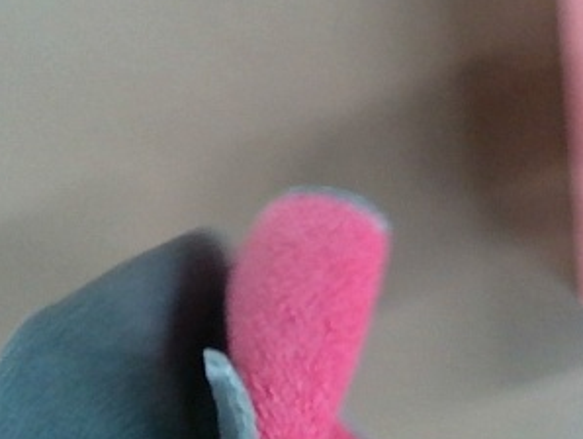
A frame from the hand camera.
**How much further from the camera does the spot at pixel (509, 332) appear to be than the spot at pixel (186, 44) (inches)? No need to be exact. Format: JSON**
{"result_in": 4}

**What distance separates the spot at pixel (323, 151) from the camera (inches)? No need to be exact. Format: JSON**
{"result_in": 14}

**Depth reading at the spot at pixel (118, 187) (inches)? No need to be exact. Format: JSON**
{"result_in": 14}

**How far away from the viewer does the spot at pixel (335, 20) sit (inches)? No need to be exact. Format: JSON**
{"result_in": 13}

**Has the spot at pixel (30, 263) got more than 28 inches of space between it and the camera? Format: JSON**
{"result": false}

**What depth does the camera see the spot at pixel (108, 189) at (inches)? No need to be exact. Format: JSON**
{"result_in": 14}

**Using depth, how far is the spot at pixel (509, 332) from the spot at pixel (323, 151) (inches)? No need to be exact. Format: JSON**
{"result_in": 6}

